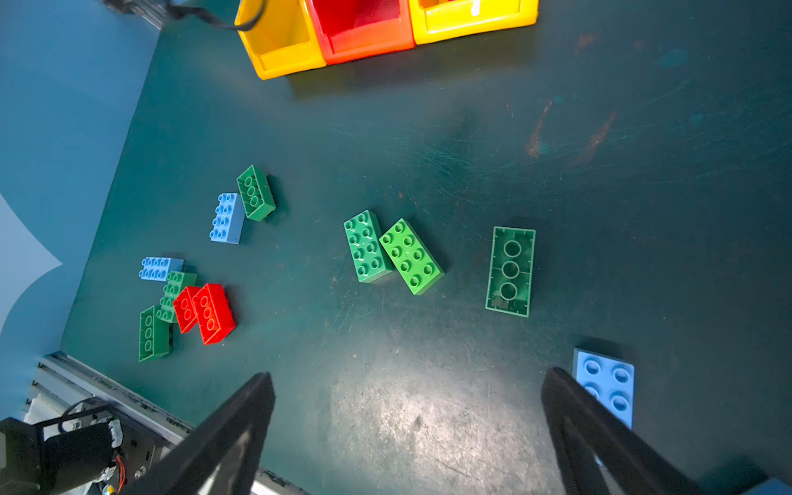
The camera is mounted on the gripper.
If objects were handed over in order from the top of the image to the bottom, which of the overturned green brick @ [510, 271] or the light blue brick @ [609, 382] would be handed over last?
The light blue brick.
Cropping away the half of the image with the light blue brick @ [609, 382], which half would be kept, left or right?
Left.
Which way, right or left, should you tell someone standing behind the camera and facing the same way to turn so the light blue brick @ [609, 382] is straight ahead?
Right.
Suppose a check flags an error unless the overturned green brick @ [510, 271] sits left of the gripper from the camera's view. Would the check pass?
No.
